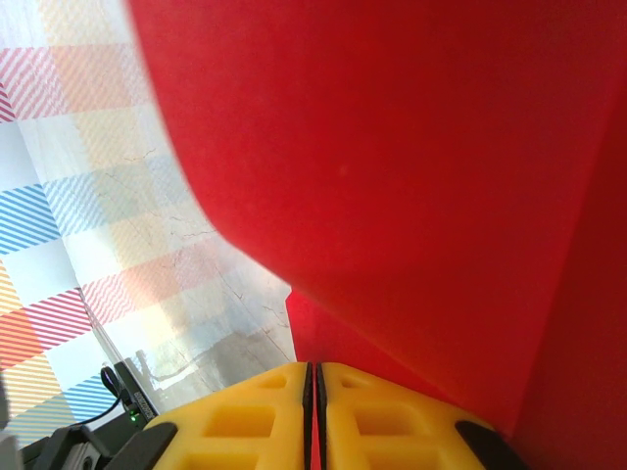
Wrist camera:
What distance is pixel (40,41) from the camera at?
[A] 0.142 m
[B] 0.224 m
B
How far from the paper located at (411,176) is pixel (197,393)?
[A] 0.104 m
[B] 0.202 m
B
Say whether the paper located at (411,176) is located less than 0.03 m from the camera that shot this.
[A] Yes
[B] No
B
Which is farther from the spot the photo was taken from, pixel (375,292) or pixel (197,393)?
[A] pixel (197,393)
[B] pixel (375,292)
A
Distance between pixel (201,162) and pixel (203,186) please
0.008 m
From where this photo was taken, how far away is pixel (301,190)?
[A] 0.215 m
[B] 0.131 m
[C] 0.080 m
C
